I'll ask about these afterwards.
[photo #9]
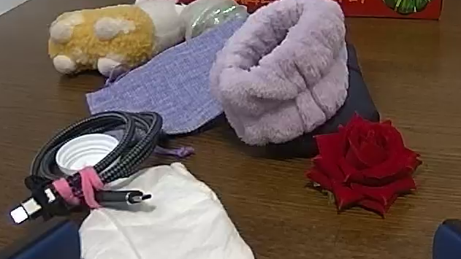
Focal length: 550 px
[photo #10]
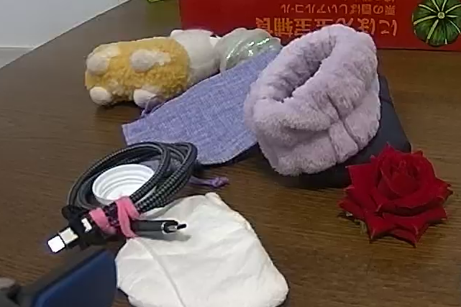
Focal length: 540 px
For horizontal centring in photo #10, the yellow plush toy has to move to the right.
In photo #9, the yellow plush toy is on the left.
